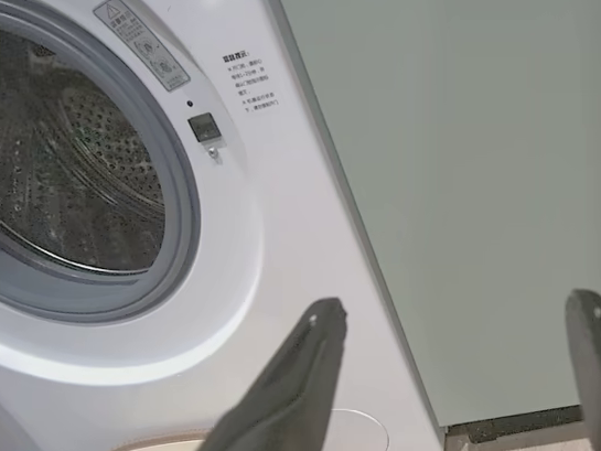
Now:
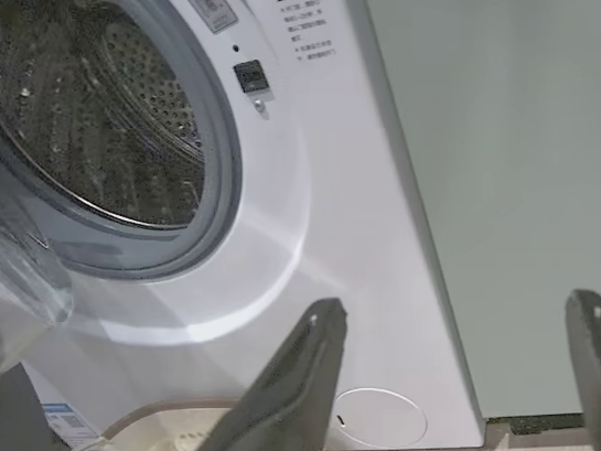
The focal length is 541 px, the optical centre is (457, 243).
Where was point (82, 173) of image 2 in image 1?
[43, 229]
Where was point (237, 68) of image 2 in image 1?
[191, 121]
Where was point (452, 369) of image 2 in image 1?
[407, 383]
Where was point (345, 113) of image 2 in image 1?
[290, 154]
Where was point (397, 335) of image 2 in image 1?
[353, 354]
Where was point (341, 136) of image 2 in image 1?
[288, 175]
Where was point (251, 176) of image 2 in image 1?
[208, 219]
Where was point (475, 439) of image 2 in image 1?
[435, 449]
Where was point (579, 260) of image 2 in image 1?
[508, 270]
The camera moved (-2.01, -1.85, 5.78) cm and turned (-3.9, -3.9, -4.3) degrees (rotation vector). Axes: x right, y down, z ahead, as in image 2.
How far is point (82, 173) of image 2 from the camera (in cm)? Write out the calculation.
Match in image 1: (43, 229)
Lens distortion: too large to triangulate
Depth by eye ≈ 60.4 cm
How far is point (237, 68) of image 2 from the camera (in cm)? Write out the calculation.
Match in image 1: (191, 121)
Lens distortion: small
Without the rotation = (191, 121) rotated by (3.9, 3.9, 4.3) degrees = (242, 68)
Parallax in x = 242 - 237 = 5 px, too small to triangulate
Depth by eye ≈ 40.5 cm
